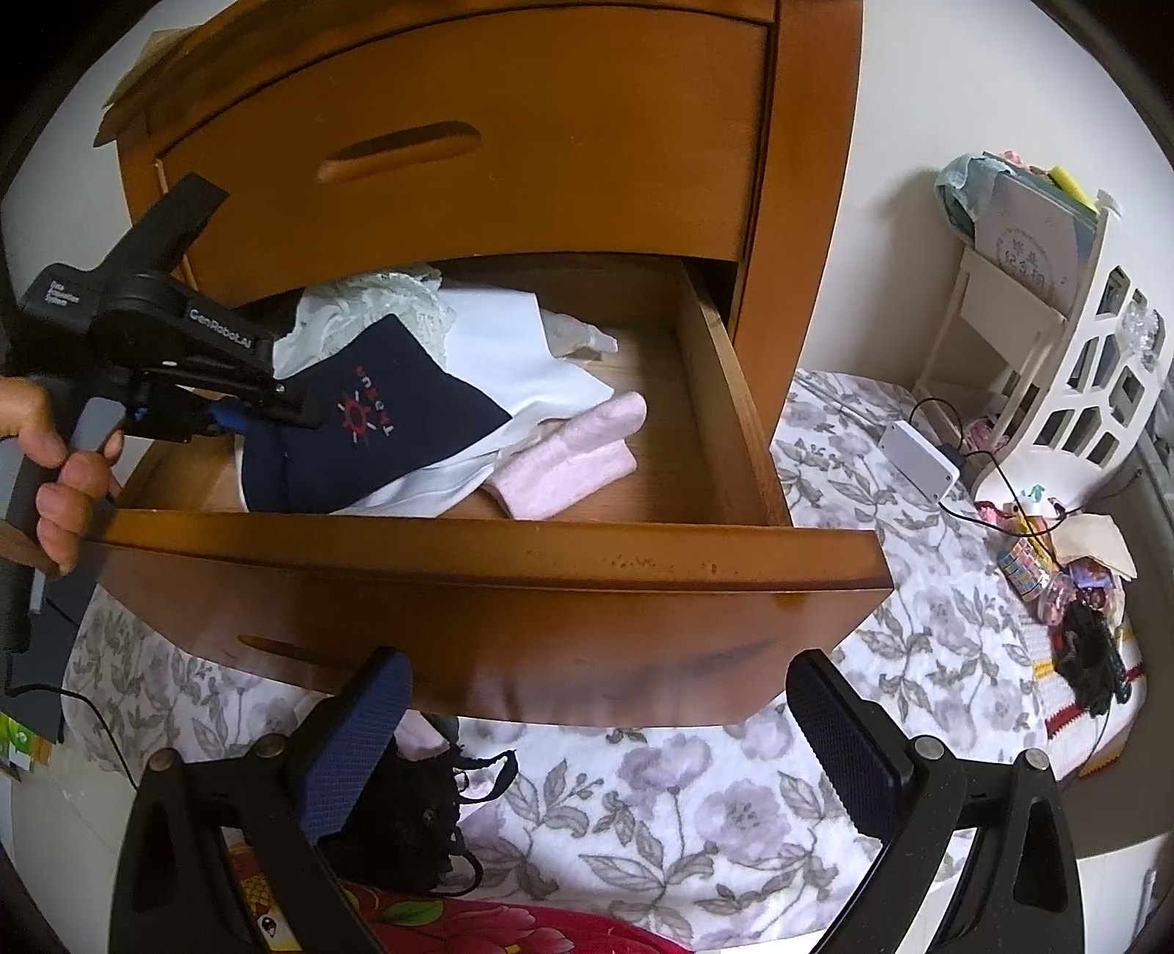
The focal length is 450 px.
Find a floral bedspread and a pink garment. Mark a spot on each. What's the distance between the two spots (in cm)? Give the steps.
Floral bedspread: pixel (719, 836), depth: about 26.0 cm
Pink garment: pixel (585, 455), depth: about 22.7 cm
Gap in the image plane: about 28.2 cm
Depth gap = 26.0 - 22.7 = 3.3 cm
Distance = sqrt(gap in the image plane^2 + depth gap^2) = sqrt(28.2^2 + 3.3^2) = 28.4 cm
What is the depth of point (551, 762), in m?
0.300
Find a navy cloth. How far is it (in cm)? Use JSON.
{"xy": [397, 415], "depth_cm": 21.4}
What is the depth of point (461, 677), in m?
0.152
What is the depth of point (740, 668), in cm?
13.6
